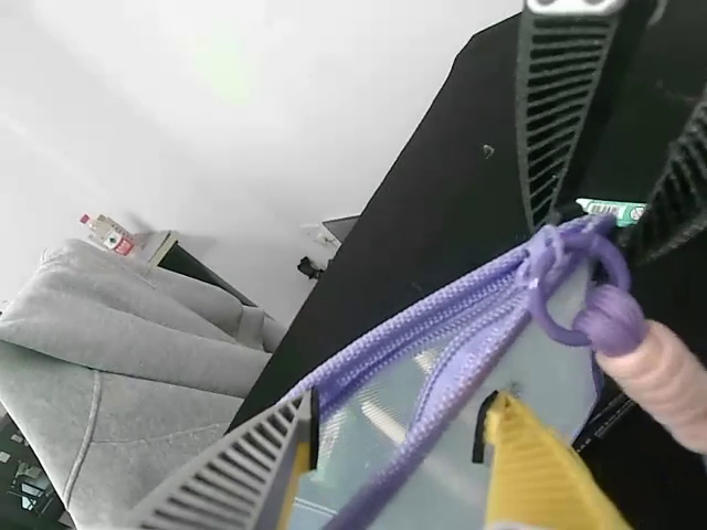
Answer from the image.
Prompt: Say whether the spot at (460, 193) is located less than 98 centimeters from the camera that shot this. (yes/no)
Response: Yes.

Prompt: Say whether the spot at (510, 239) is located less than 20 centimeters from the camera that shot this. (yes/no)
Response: No.

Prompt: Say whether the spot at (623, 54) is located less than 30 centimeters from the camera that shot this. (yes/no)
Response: Yes.

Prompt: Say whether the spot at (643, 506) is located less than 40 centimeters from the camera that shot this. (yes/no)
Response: Yes.

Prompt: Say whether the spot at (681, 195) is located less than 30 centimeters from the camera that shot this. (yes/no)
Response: Yes.

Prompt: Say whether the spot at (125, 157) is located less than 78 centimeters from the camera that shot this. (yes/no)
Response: No.

